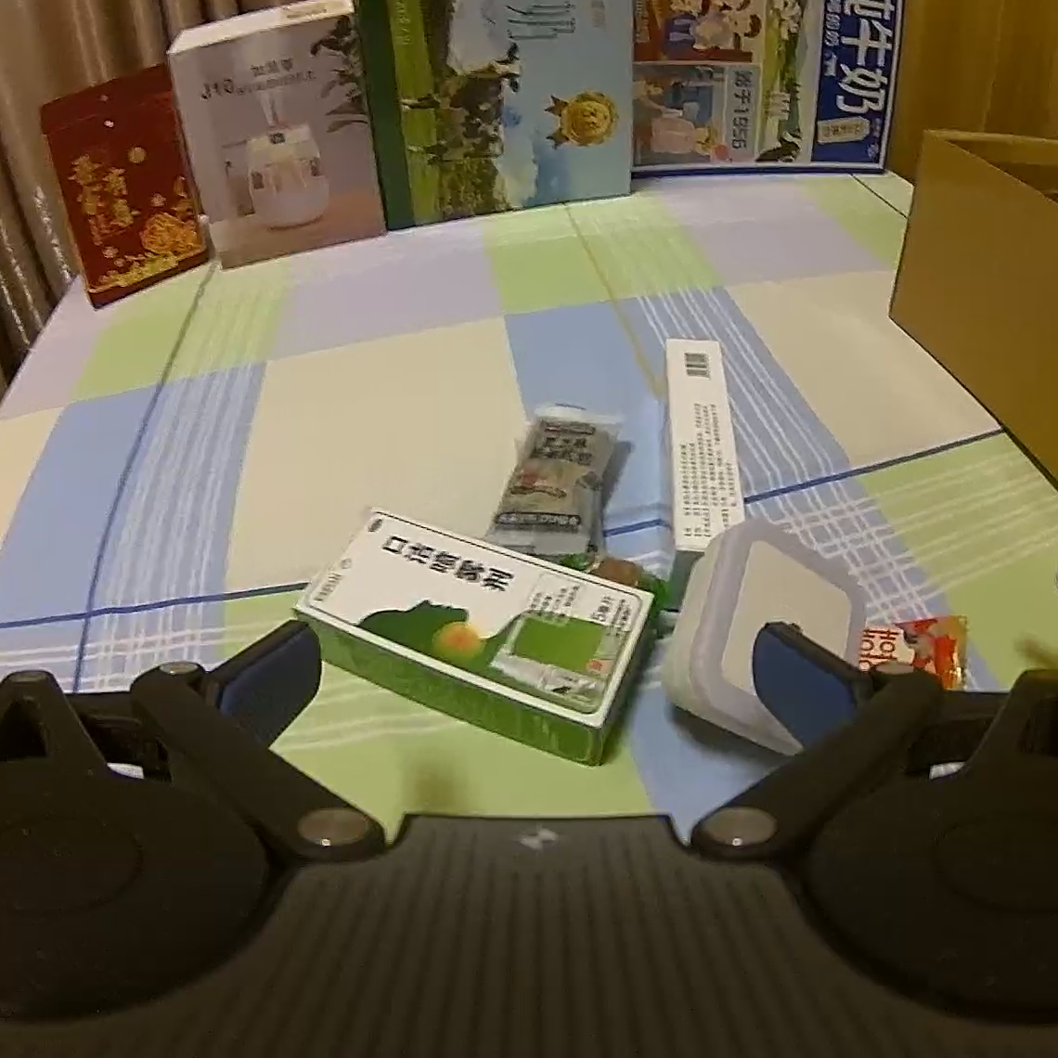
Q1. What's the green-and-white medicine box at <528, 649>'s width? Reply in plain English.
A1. The breadth of the green-and-white medicine box at <528, 649> is about 6.2 cm.

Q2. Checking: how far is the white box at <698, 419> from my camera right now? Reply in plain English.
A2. The range from the camera to the white box at <698, 419> is 28.3 cm.

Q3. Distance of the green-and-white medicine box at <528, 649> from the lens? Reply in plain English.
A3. From where the picture was taken, the green-and-white medicine box at <528, 649> is about 21.9 cm away.

